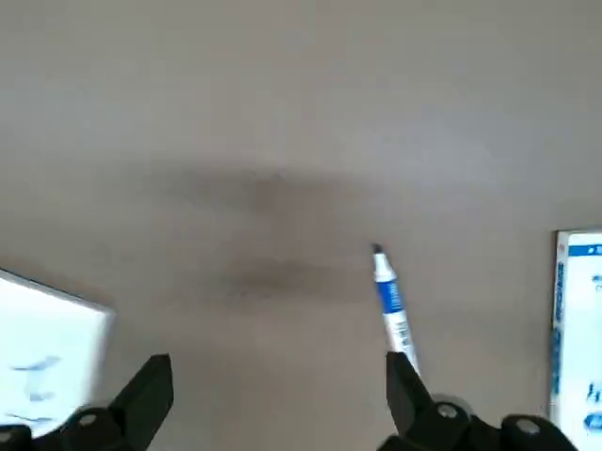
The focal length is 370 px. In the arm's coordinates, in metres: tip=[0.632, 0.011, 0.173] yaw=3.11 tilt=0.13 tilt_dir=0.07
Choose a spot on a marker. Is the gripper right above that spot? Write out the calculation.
Marker: pixel (391, 298)
Where the gripper would land: (317, 265)
Error right in the picture ≈ 0.064 m
Error up in the picture ≈ -0.026 m
Picture right, in the arm's axes = (cos(yaw), sin(yaw)) = (cos(3.11), sin(3.11)) = (-1.000, 0.032)
Picture up, in the arm's axes = (-sin(yaw), cos(yaw)) = (-0.032, -1.000)
Move = error right * picture right + error up * picture up = 0.064 * (-1.000, 0.032) + (-0.026) * (-0.032, -1.000) = (-0.063, 0.028) m
New position = tip + move = (0.632, 0.011) + (-0.063, 0.028) = (0.569, 0.039) m
Distance to move = sqrt((-0.063)^2 + 0.028^2) = 0.069 m
Lined up (within 0.02 m)? 0.069 >= 0.02, so no
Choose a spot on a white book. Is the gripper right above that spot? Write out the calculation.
White book: pixel (53, 333)
Where the gripper would land: (317, 265)
Error right in the picture ≈ -0.259 m
Error up in the picture ≈ -0.072 m
Picture right, in the arm's axes = (cos(yaw), sin(yaw)) = (cos(3.11), sin(3.11)) = (-1.000, 0.032)
Picture up, in the arm's axes = (-sin(yaw), cos(yaw)) = (-0.032, -1.000)
Move = error right * picture right + error up * picture up = -0.259 * (-1.000, 0.032) + (-0.072) * (-0.032, -1.000) = (0.261, 0.064) m
New position = tip + move = (0.632, 0.011) + (0.261, 0.064) = (0.893, 0.075) m
Distance to move = sqrt(0.261^2 + 0.064^2) = 0.269 m
Lined up (within 0.02 m)? 0.269 >= 0.02, so no
